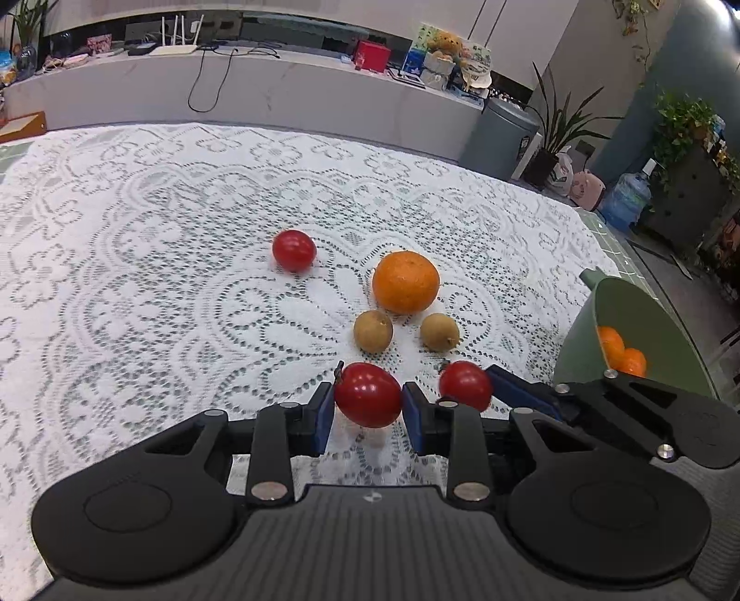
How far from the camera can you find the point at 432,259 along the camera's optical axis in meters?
0.311

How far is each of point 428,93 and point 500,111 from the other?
319mm

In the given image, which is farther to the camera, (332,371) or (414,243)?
(414,243)

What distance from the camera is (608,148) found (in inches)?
69.84

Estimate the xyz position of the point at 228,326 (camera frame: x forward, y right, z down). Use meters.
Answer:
(0.207, -0.091, 0.011)

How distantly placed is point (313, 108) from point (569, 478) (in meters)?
1.512

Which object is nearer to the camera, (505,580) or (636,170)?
(505,580)

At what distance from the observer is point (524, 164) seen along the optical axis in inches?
62.86

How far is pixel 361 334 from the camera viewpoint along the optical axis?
213 millimetres

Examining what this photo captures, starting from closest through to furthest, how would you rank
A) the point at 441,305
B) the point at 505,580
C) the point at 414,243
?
1. the point at 505,580
2. the point at 441,305
3. the point at 414,243

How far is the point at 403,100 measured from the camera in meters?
1.286

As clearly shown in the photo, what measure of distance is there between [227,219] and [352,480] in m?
0.224

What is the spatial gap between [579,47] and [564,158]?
0.716 metres

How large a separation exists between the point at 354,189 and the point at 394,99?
3.976 feet

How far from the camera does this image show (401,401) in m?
0.149

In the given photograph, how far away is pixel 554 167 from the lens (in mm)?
1680

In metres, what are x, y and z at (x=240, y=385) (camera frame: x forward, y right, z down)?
(0.185, -0.076, 0.044)

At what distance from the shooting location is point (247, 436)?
0.095m

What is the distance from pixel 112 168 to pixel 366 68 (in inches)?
52.54

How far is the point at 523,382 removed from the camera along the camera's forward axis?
163mm

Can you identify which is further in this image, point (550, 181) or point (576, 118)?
point (550, 181)

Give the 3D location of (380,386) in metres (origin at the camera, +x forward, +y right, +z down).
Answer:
(0.148, 0.004, 0.034)

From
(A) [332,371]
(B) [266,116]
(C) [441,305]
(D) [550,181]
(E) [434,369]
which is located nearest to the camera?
(A) [332,371]
